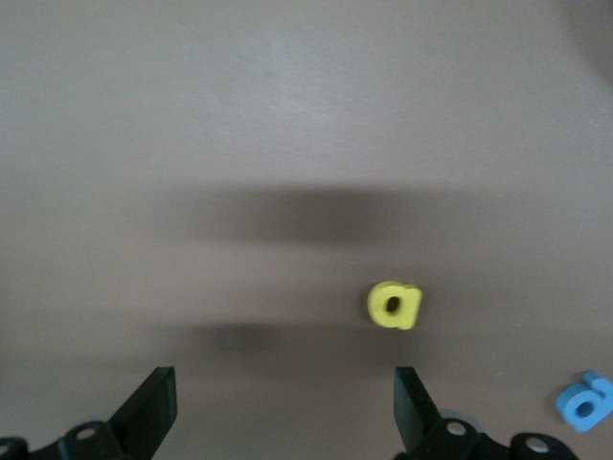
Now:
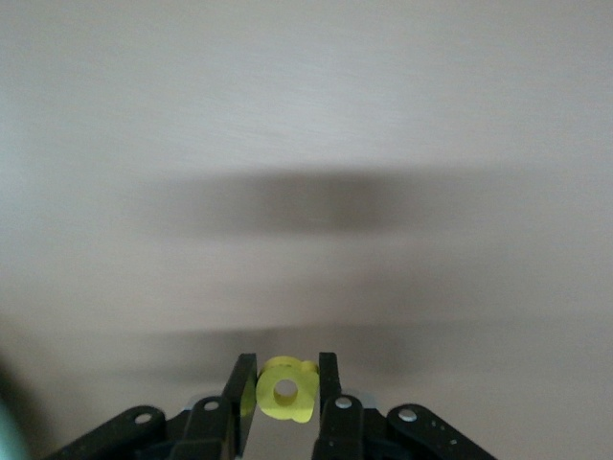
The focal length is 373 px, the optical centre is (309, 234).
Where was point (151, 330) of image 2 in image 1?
[51, 201]
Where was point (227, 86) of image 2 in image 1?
out of view
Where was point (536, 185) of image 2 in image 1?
[421, 89]
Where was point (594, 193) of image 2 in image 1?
[472, 102]
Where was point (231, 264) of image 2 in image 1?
[132, 140]
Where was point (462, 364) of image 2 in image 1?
[346, 261]
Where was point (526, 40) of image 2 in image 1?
out of view
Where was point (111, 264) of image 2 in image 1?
[13, 131]
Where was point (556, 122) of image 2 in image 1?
[440, 29]
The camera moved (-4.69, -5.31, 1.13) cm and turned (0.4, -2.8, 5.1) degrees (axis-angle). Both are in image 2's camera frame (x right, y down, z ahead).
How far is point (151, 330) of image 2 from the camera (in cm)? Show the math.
Match in image 1: (51, 201)
Lens distortion: small
Corrected for the turn = (51, 201) rotated by (-0.4, 2.8, -5.1) degrees = (75, 226)
Disparity in y = 226 - 330 = -104 px
Pixels from centre = 226 - 234 = -8 px
Depth = (focal length * move down - pixels from centre * move ahead) / disparity = (373 * (-5.31) - (-8) * 1.13) / (-104) = (-1980.63 - (-9.04)) / (-104) = -1971.59 / (-104) = 19.0 cm
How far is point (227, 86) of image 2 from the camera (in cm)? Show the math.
Match in image 1: out of view, so can't triangulate
Depth by eye: about 16.4 cm
